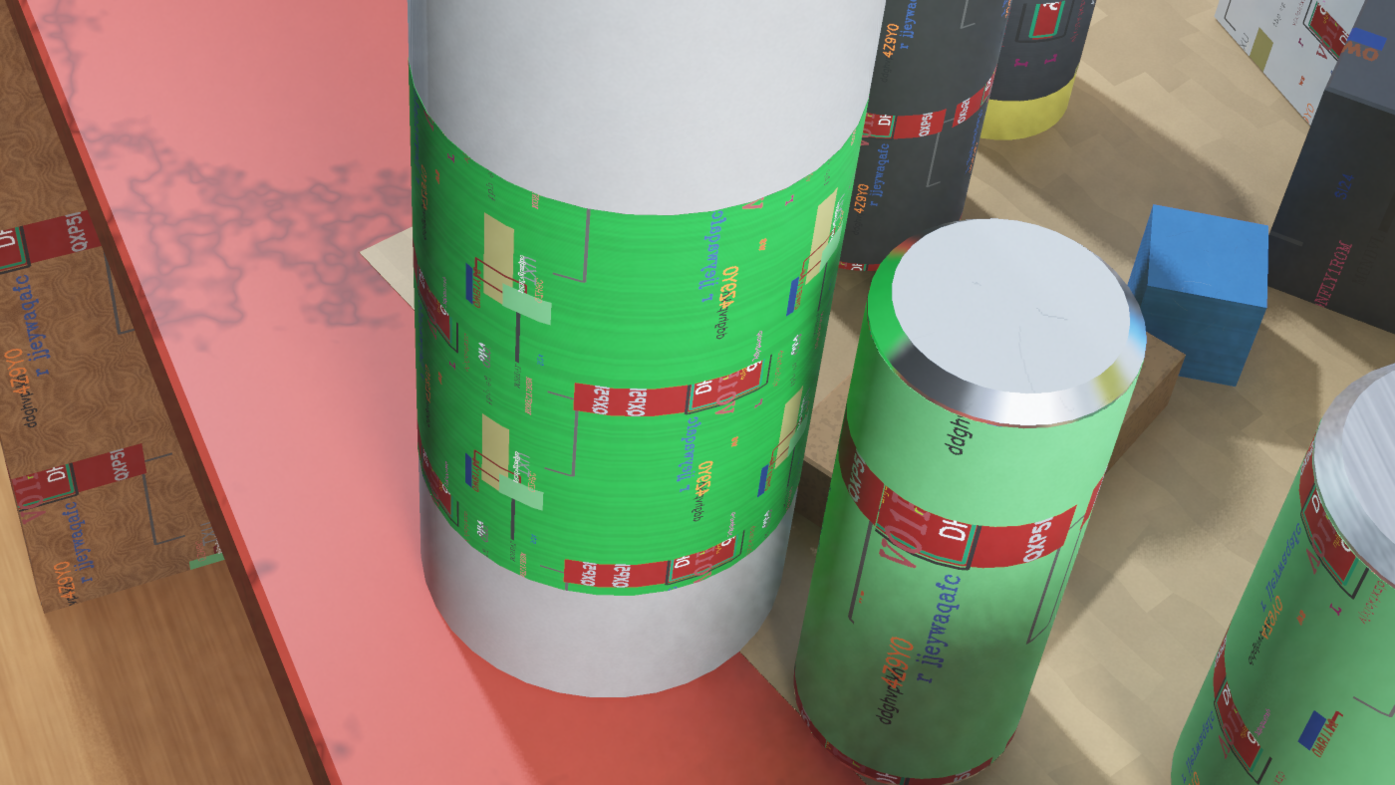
Query: Of the can at x=961, y=493 and the block at x=1203, y=288, which lies nearer to the camera?
Result: can
Query: Which object, the spot at x=1342, y=64 or the spot at x=526, y=536, has more distance to the camera?
Result: spot at x=1342, y=64
Query: I'd like the distance from the camera to the spot at x=799, y=257. [centimeters] No need to be exact. Just the number.
Result: 42
Query: Is it the case that the spot at x=5, y=602 lies farther from the camera than the spot at x=1017, y=757? Write 1 for yes and 0 for no.
Result: 1
Query: What's the range from the camera to the spot at x=1248, y=277, in centimeters? No need to be exact. Just the number.
Result: 58
Query: Is the spot at x=405, y=332 in excess of 100 cm from the lens? Write 1 for yes and 0 for no.
Result: 0
Query: Tell me the distance between the can at x=961, y=493 and the block at x=1203, y=288. [centimeters] No need to be exact. Just the number.
Result: 18
Query: Find the distance between the spot at x=405, y=332 and the spot at x=799, y=257. [centimeters] No need to be exact. Just the number.
Result: 19
